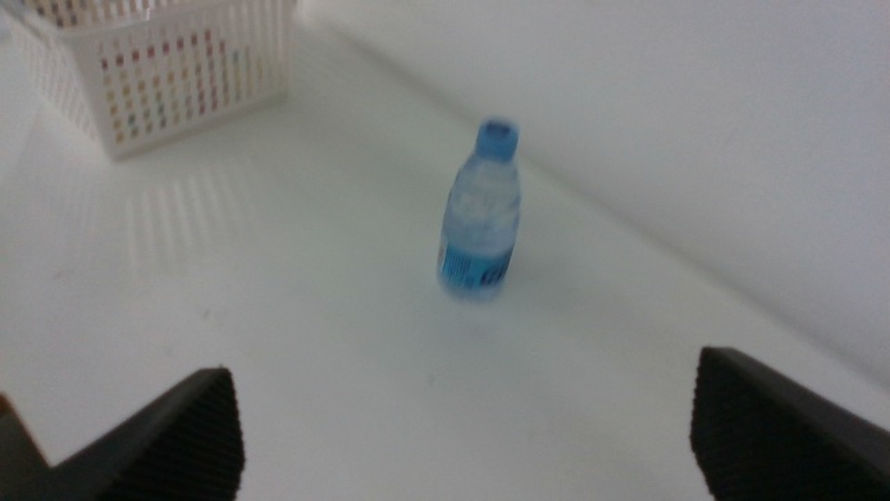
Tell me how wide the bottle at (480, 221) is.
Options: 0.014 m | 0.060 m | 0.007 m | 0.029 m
0.060 m
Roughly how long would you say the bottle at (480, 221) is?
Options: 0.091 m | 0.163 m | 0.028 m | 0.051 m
0.163 m
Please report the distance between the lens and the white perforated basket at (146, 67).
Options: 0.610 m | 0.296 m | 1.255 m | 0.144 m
0.610 m
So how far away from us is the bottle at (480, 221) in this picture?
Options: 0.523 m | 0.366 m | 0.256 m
0.523 m
